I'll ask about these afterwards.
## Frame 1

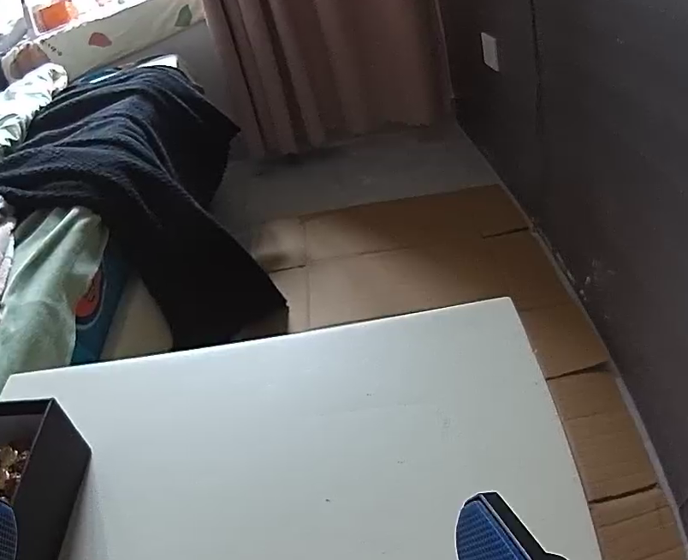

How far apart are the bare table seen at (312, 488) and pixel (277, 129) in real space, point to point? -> about 144.2cm
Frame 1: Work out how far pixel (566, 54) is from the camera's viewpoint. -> about 82.9cm
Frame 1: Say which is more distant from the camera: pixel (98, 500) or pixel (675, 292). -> pixel (675, 292)
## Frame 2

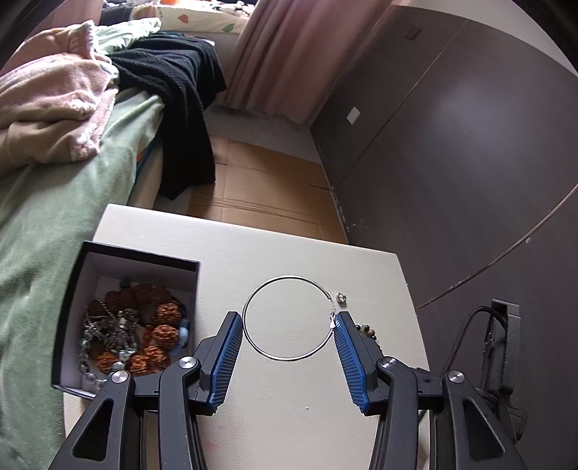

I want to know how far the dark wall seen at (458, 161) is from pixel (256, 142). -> about 100.7cm
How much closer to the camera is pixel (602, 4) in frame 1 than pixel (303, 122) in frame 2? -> 84.3cm
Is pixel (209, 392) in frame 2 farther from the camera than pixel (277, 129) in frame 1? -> no
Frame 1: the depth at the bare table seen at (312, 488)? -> about 29.0cm
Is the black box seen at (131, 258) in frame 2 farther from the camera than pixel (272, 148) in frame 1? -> no
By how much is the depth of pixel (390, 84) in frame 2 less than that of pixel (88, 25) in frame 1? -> 55.1cm
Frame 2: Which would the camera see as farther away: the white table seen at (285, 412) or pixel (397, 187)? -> pixel (397, 187)
